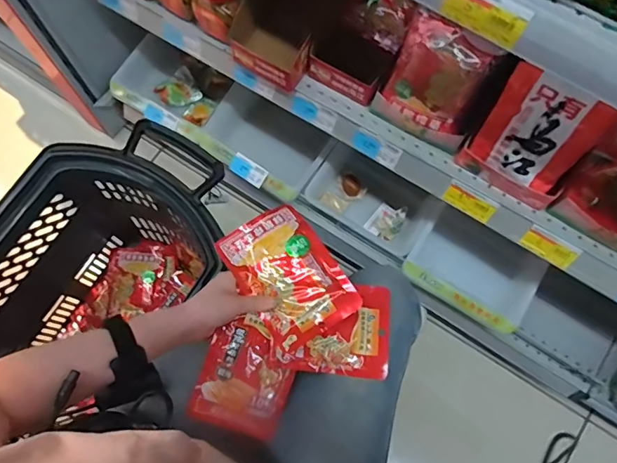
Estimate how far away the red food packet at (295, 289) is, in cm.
55.0
